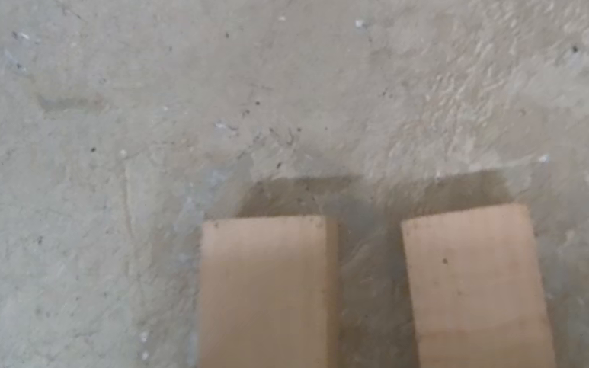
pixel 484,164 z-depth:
11 cm.
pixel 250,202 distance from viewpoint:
12 cm.
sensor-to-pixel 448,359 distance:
9 cm.
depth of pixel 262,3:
13 cm.
